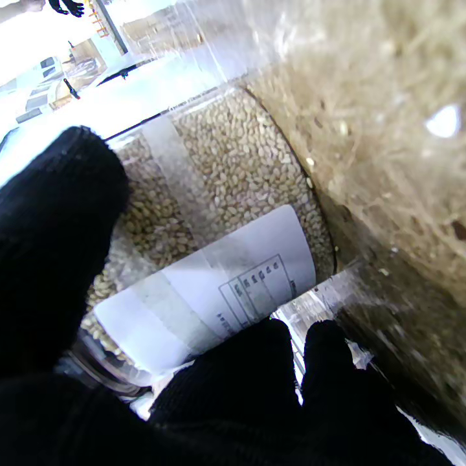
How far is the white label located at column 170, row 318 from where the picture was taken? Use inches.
About 3.8 inches.
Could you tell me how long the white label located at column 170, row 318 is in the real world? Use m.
It's about 0.060 metres long.
